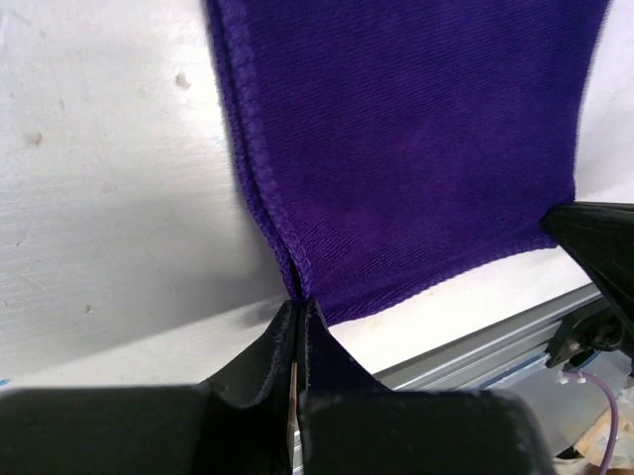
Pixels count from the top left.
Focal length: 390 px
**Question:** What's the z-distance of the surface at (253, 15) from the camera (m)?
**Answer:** Approximately 0.096 m.

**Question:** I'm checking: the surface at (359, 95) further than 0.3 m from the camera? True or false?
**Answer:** False

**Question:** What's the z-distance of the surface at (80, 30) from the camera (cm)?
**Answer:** About 8.3 cm from the camera.

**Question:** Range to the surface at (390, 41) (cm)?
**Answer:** I'd estimate 11.7 cm.

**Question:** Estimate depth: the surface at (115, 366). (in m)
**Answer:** Roughly 0.140 m from the viewpoint.

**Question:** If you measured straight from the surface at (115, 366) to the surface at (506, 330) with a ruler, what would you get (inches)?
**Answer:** It's about 10.5 in.

